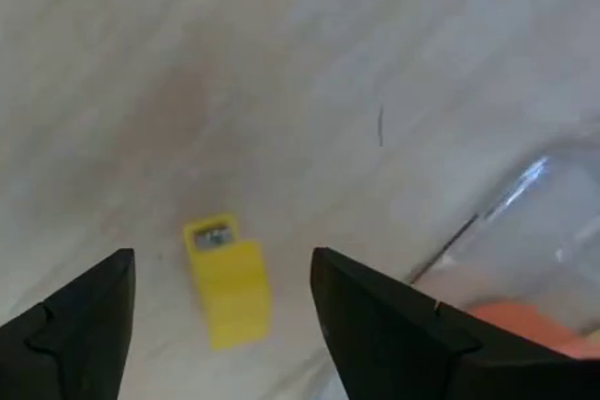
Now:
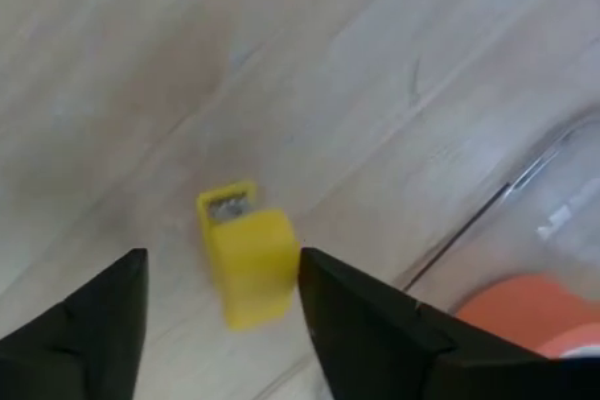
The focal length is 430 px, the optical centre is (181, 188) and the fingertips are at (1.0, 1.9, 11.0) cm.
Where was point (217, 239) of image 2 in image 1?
[201, 266]
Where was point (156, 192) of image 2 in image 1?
[146, 223]
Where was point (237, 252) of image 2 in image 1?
[220, 278]
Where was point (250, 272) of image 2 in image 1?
[232, 296]
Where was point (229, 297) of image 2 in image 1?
[213, 318]
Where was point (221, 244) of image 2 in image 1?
[205, 270]
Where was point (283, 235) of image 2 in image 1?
[260, 264]
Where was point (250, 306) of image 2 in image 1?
[233, 327]
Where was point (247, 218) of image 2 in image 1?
[228, 248]
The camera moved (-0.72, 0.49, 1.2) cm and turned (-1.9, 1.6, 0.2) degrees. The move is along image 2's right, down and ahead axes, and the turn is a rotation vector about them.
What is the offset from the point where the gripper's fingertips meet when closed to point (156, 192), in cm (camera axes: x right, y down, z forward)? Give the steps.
Match in image 1: (146, 223)
Lens distortion: small
Without the rotation = (146, 223) rotated by (1.9, -1.6, -0.2) degrees = (134, 209)
Shift in x = 134 - 156 = -22 px
Pixels from centre = 134 - 181 = -47 px
Depth = (focal length * move right - pixels from centre * move ahead) / shift = (430 * (-0.72) - (-47) * 1.2) / (-22) = (-309.6 - (-56.4)) / (-22) = -253.2 / (-22) = 11.5 cm
Right of the camera = (x - centre x) * depth / focal length = (156 - 181) * 11.5 / 430 = -0.7 cm
Down from the camera = (y - centre y) * depth / focal length = (192 - 188) * 11.5 / 430 = 0.1 cm
Offset = (right, down, depth) - fingertips = (-0.7, 0.1, 11.5) - (1.0, 1.9, 11.0) = (-1.7, -1.8, 0.5) cm
Between the fingers? maybe
